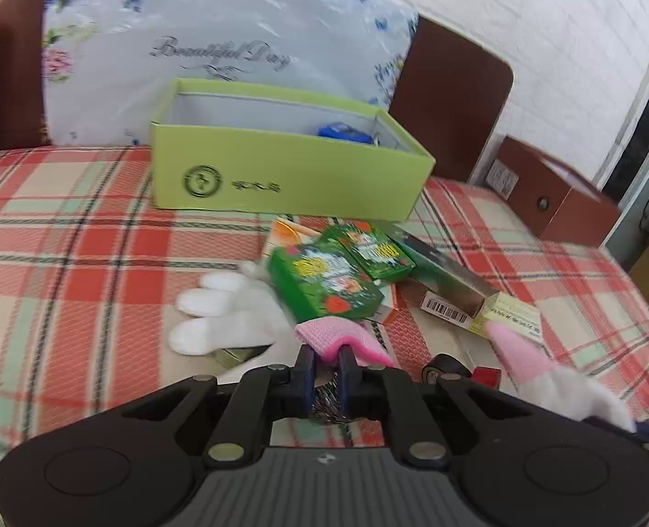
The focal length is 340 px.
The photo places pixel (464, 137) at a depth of 51.5 cm.
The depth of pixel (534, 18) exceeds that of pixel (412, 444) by 32.6 cm.
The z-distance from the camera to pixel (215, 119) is 39.3 cm.
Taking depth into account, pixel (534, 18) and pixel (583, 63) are 18.8 cm apart.
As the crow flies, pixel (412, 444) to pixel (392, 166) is 30.2 cm.
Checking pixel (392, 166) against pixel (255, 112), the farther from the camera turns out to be pixel (255, 112).
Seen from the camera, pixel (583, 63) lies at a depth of 45.9 cm.
